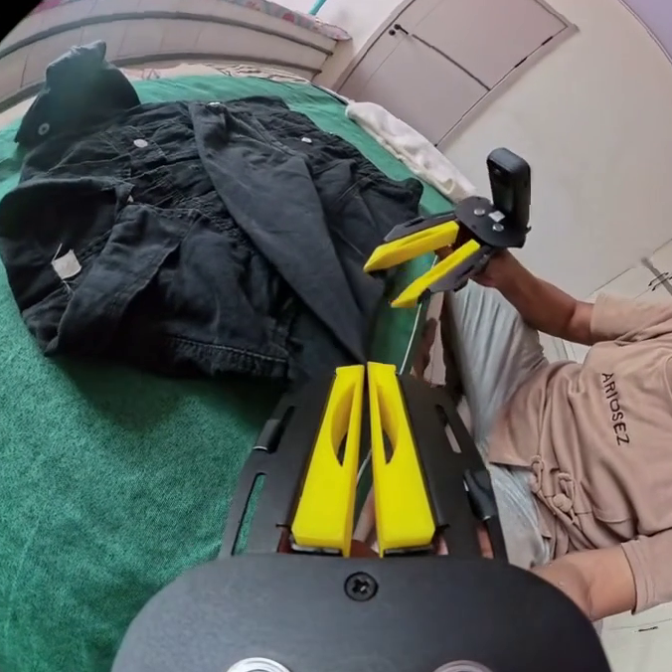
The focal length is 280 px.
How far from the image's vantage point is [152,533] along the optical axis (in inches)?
5.62

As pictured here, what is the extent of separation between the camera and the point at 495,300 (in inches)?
21.89

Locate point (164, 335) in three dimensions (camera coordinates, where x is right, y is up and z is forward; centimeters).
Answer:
(-14.1, 0.4, 20.9)

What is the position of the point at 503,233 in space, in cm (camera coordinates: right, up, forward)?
(17.6, 11.7, 25.9)

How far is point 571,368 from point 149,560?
0.657 m

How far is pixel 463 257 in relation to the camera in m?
0.253

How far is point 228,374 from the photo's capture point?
0.231 m

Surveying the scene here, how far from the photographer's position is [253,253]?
30.2 cm

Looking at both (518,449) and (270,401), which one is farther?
(518,449)

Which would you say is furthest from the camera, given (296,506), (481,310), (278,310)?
(481,310)

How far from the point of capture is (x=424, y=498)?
0.063 meters

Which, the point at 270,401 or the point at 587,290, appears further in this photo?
the point at 587,290

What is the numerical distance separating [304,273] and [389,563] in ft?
0.888

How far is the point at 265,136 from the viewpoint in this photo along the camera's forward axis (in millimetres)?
486

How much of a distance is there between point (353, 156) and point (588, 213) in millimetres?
2961

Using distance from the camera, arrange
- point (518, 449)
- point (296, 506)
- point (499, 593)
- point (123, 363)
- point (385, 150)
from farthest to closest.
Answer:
point (385, 150) > point (518, 449) > point (123, 363) > point (296, 506) > point (499, 593)

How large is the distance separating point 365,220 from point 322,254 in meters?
0.210

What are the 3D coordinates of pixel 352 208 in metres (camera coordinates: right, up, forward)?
(0.025, 0.226, 0.471)

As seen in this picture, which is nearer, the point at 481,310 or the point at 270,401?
the point at 270,401

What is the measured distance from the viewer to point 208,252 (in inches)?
10.67

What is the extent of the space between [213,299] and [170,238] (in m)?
0.092

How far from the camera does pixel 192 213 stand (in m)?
0.286

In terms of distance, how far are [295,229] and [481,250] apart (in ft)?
0.677
